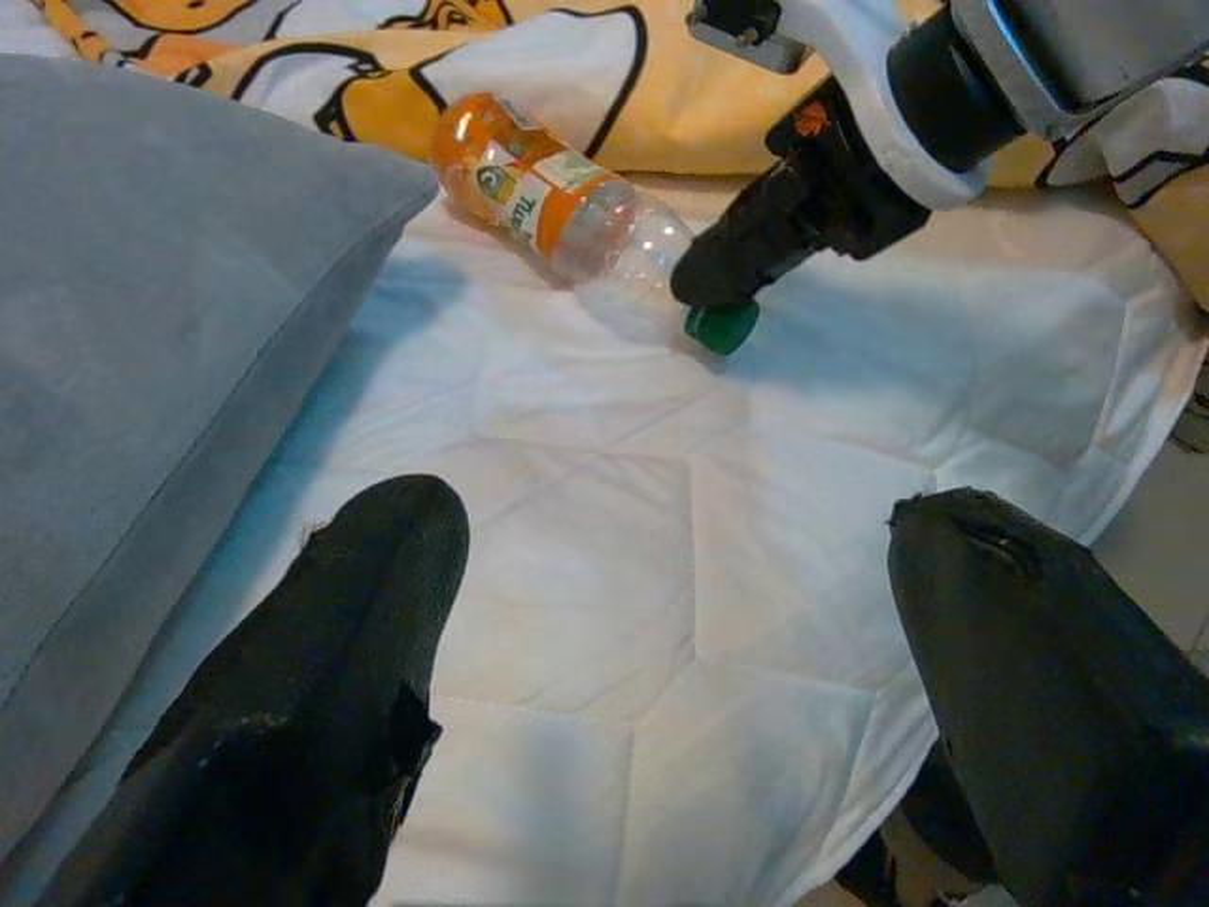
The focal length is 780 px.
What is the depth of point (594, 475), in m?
0.303
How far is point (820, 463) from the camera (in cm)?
31.8
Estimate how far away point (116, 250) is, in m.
0.218
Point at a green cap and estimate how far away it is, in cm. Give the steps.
Pixel: (724, 327)
Edges: (686, 334), (754, 326)
Size in pixels = √((754 - 686)² + (334 - 326)²) = 68 px
Real size ≈ 2.8 cm
Distance from the camera = focal length · real size / size in pixels = 780 · 2.8 / 68 = 32.1 cm
